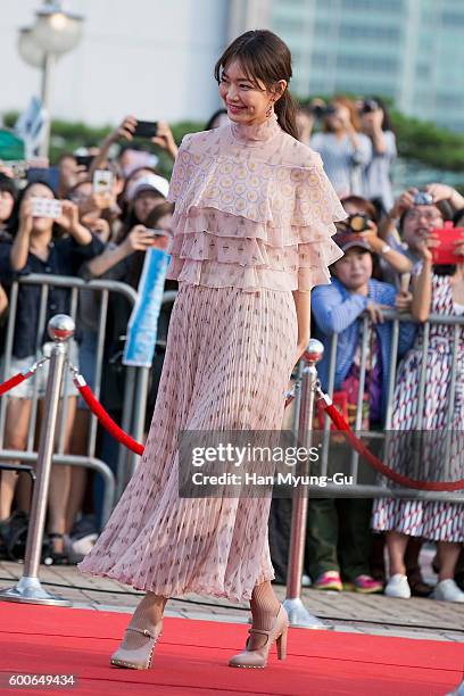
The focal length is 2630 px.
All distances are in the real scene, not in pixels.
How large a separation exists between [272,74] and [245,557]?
167 cm

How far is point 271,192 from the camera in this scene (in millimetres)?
9109

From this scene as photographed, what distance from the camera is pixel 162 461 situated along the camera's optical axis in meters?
9.21

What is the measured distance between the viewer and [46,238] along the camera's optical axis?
14.7m

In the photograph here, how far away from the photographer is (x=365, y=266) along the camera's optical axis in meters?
14.4

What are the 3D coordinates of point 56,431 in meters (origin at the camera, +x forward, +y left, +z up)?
(14.62, 0.98, -0.46)

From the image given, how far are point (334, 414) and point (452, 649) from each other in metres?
1.51

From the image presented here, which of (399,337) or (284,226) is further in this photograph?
(399,337)

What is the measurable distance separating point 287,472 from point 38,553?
3.95ft

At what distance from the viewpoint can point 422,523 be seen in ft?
47.0

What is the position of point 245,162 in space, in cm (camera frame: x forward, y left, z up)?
(912, -5, 64)

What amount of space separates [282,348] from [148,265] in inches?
202

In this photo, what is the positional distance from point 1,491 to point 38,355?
776 mm

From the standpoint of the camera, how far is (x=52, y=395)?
12340 millimetres

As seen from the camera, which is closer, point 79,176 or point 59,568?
point 59,568

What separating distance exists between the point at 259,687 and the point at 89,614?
267cm

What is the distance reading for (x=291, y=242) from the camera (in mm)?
9188

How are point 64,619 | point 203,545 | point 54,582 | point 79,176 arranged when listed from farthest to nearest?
point 79,176, point 54,582, point 64,619, point 203,545

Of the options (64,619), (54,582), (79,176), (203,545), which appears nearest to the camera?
(203,545)

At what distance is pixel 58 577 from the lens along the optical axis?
13.5 meters

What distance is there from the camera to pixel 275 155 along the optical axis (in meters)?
9.15

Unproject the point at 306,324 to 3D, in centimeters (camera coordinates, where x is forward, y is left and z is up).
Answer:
(939, -27, 8)

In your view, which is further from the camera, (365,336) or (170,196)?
(365,336)
